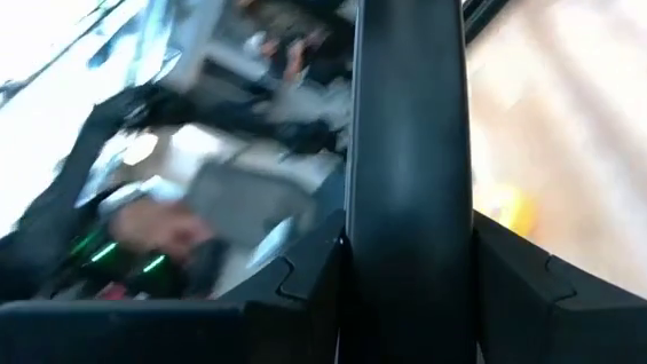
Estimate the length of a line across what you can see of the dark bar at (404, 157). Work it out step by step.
Real size ≈ 2.8 cm
Edges: (350, 157), (468, 157)
Size in the image = 468 − 350 = 118 px
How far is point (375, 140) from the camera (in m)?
0.088
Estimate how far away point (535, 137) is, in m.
0.388
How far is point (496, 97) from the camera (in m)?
0.471
